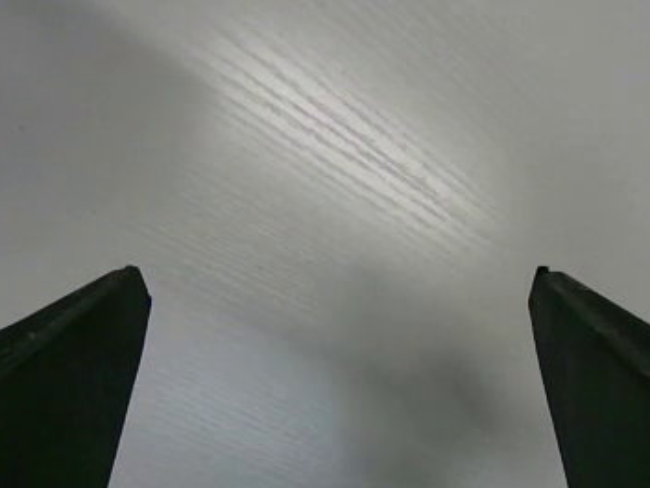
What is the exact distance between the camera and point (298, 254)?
0.315 meters

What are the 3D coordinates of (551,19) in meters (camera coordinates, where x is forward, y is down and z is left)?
(0.317, -0.102, -0.103)

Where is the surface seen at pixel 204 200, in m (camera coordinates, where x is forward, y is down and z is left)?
(0.294, -0.018, 0.048)

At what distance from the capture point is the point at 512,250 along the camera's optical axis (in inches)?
13.82

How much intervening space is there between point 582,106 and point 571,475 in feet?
0.826

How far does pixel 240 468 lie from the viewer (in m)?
0.341

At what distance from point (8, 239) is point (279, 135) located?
0.358ft

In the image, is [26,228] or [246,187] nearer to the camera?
[26,228]

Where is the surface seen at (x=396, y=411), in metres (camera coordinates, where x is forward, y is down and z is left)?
(0.359, 0.081, -0.035)

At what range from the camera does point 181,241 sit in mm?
297

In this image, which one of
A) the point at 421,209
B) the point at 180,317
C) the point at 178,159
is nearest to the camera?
the point at 178,159

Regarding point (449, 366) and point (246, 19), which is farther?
point (449, 366)

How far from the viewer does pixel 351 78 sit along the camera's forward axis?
0.297 m

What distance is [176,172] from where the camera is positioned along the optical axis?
0.940ft

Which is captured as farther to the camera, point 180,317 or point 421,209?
point 421,209

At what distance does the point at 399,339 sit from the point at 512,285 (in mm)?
64

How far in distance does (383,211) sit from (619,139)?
0.131 metres

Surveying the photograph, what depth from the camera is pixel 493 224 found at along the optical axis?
0.342 metres

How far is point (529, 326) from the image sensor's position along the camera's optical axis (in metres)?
0.369

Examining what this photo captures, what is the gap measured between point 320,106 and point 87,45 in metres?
0.092

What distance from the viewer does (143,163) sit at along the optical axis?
0.282 metres

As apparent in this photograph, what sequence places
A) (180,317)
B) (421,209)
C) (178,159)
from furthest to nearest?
(421,209) → (180,317) → (178,159)

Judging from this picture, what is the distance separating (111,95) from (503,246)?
0.630 feet
